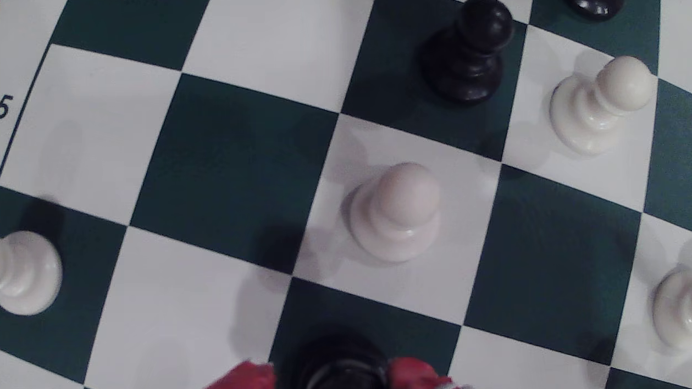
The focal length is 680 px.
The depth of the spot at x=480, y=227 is 14 cm.
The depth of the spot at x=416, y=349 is 14 cm.
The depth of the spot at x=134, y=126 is 14 cm.
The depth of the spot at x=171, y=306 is 14 cm.
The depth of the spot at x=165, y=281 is 14 cm.
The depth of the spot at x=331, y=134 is 14 cm.
